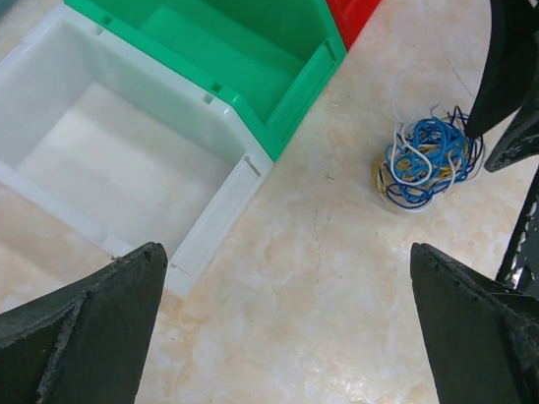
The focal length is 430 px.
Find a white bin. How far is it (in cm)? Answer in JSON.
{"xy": [100, 136], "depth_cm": 34.4}
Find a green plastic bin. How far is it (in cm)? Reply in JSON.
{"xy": [231, 23], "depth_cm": 38.8}
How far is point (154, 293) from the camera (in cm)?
13.7
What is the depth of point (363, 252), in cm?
34.9
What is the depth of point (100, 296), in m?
0.10
